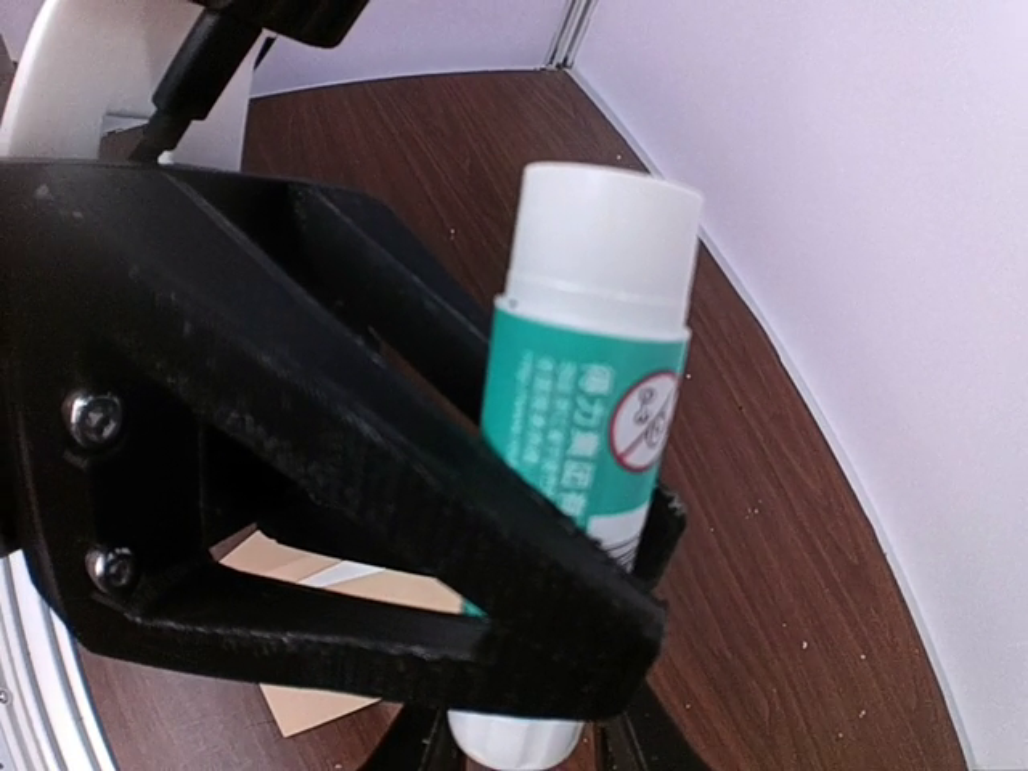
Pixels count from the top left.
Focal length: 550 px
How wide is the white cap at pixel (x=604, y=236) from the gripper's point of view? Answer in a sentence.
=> Width-wise, the white cap at pixel (x=604, y=236) comes in at 1.8 cm.
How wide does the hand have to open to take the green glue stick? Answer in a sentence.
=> In reality, the green glue stick is 1.9 cm wide.
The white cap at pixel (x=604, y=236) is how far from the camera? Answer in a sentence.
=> From the lens, the white cap at pixel (x=604, y=236) is about 4.7 cm away.
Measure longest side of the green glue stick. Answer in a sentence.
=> The longest visible dimension of the green glue stick is 3.1 cm.
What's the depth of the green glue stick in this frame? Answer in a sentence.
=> From where the picture was taken, the green glue stick is about 4.8 cm away.
